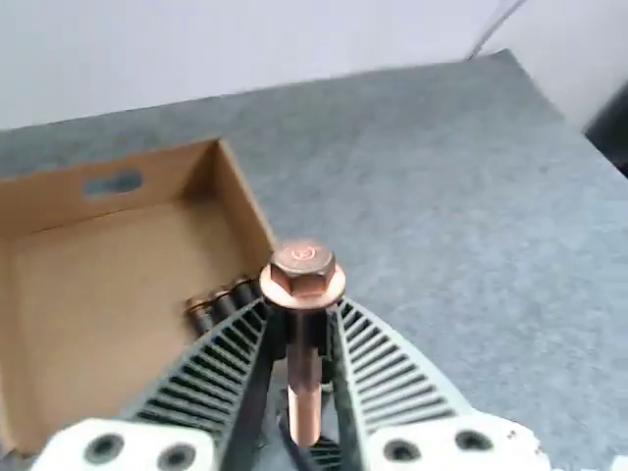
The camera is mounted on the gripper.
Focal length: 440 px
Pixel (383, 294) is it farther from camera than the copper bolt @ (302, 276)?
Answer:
yes
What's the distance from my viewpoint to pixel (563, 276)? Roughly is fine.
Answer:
approx. 448 millimetres
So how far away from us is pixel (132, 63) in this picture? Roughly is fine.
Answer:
approx. 419 millimetres
